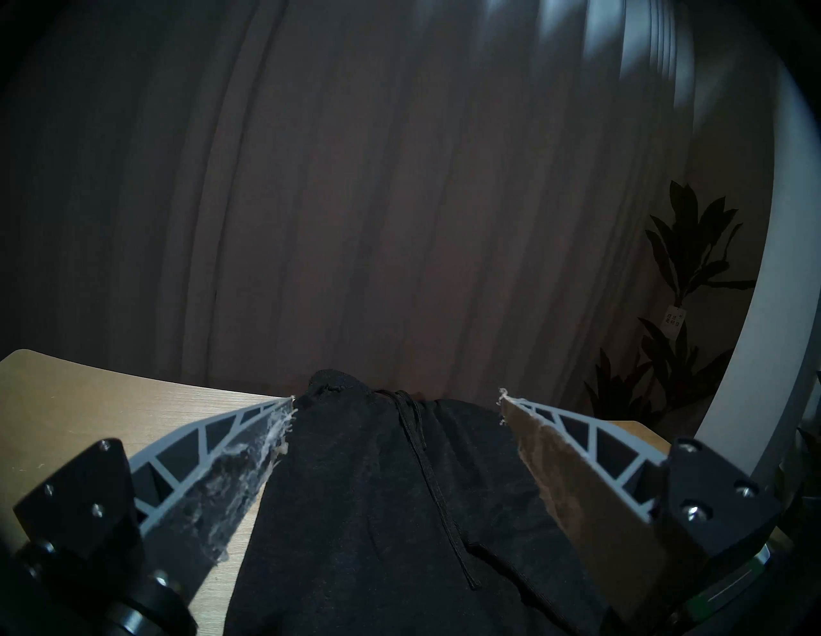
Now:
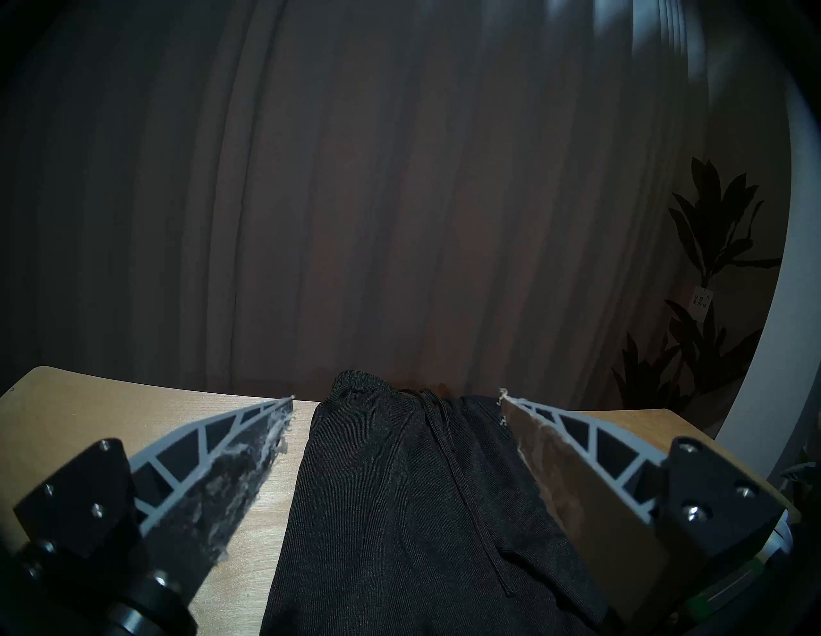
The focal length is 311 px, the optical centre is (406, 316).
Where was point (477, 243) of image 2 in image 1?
[459, 254]
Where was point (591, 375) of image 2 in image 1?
[564, 388]
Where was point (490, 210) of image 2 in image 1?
[473, 223]
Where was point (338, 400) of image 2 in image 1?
[314, 397]
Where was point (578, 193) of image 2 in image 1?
[558, 211]
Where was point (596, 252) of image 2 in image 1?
[573, 269]
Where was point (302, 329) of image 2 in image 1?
[282, 330]
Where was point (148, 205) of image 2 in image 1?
[135, 198]
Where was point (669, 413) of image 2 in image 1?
[642, 426]
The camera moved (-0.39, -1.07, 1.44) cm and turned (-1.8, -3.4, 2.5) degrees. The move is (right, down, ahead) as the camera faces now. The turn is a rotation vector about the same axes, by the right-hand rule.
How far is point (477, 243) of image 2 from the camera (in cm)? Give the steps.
In image 1: (459, 254)
Lens distortion: small
Corrected for the turn = (459, 254) rotated by (1.8, 3.4, -2.5) degrees = (476, 240)
Disparity in y = 240 - 243 = -3 px, too small to triangulate
Estimated depth ≈ 109.1 cm
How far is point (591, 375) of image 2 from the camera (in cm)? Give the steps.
In image 1: (564, 388)
Lens distortion: small
Corrected for the turn = (564, 388) rotated by (1.8, 3.4, -2.5) degrees = (590, 372)
Disparity in y = 372 - 375 = -3 px, too small to triangulate
Estimated depth ≈ 134.1 cm
